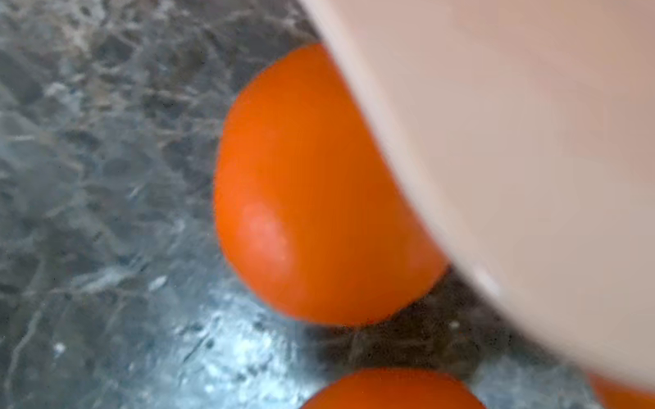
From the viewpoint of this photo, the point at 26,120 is 11.7 cm away.
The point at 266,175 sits 8.1 cm from the camera.
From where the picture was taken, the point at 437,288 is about 11.4 cm away.
